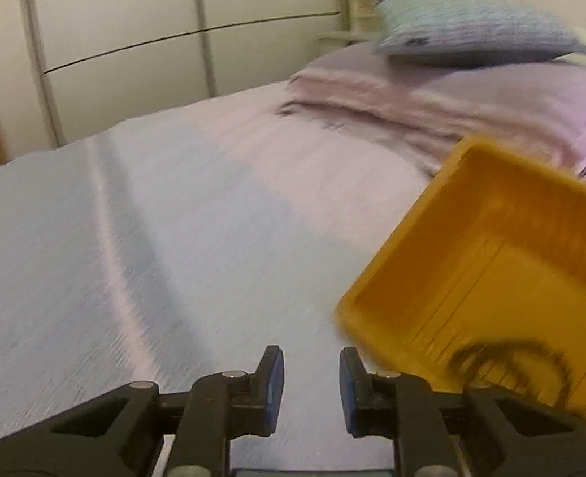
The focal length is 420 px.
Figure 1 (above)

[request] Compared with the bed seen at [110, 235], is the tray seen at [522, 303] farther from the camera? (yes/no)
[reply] no
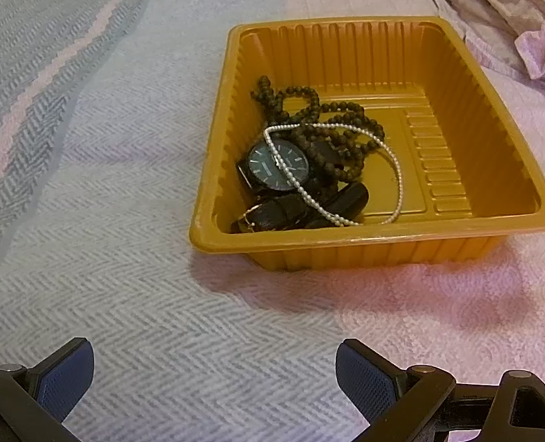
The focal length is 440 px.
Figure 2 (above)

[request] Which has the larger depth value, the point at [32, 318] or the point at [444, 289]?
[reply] the point at [444, 289]
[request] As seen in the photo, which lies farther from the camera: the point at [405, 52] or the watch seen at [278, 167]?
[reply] the point at [405, 52]
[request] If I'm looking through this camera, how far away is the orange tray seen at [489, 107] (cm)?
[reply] 27.9 centimetres
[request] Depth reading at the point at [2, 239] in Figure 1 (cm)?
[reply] 60.3 centimetres
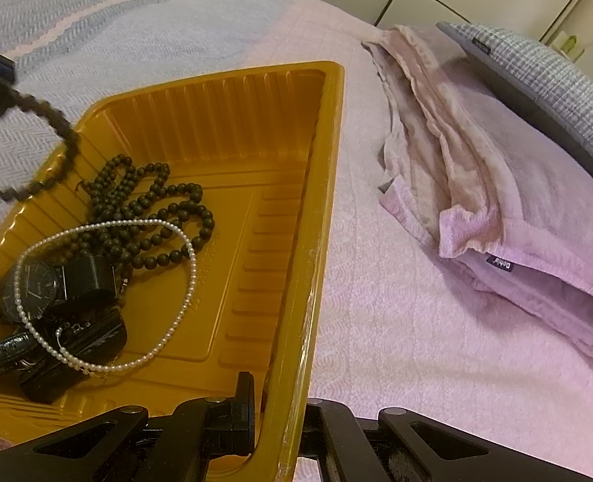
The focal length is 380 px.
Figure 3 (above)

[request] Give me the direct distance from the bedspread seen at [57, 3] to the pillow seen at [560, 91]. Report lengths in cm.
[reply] 78.1 centimetres
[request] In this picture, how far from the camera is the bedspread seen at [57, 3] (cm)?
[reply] 45.0 centimetres
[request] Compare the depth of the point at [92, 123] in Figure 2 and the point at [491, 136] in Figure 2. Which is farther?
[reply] the point at [92, 123] in Figure 2
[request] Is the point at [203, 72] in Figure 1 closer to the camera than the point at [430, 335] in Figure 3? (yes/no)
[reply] no
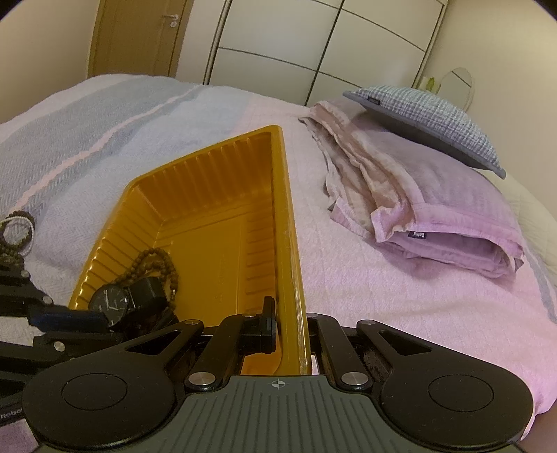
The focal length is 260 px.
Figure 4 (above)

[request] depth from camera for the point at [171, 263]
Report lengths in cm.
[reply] 25.1 centimetres
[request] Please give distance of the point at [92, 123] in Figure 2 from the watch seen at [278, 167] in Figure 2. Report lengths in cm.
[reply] 18.3 centimetres
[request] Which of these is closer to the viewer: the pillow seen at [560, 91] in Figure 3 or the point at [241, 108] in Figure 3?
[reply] the point at [241, 108] in Figure 3
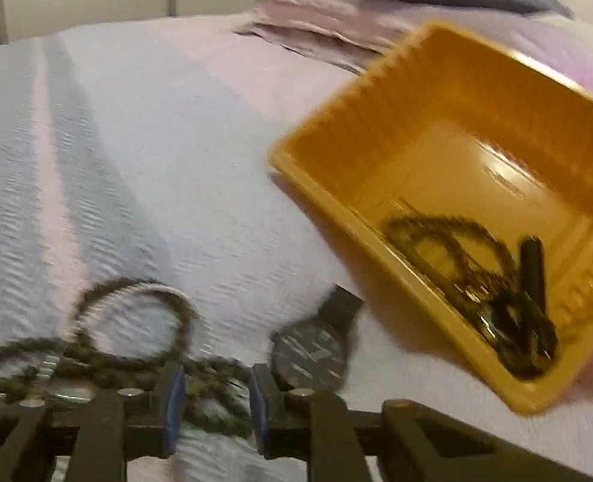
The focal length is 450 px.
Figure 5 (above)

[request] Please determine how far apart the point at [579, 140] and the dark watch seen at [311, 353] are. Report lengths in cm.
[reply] 25.9 centimetres
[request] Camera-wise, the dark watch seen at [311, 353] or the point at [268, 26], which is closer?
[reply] the dark watch seen at [311, 353]
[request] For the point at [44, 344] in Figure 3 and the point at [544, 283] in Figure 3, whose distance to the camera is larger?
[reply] the point at [544, 283] in Figure 3
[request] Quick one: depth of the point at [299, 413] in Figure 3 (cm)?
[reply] 9.5 centimetres
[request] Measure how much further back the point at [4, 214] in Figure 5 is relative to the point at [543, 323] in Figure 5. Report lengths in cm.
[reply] 4.5 centimetres
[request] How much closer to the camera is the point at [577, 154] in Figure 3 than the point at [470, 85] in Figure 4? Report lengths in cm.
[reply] 77.5 centimetres
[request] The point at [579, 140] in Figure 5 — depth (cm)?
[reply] 28.9 centimetres
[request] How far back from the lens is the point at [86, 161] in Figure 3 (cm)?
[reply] 25.7 centimetres
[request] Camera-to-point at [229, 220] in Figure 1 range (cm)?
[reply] 56.4 centimetres
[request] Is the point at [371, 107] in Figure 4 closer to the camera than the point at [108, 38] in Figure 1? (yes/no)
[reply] yes
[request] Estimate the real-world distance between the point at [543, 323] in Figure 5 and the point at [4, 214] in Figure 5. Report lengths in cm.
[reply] 35.6 centimetres
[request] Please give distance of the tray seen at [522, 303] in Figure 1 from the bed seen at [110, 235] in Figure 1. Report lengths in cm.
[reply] 52.4 centimetres
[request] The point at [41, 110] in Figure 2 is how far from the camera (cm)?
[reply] 36.6 centimetres
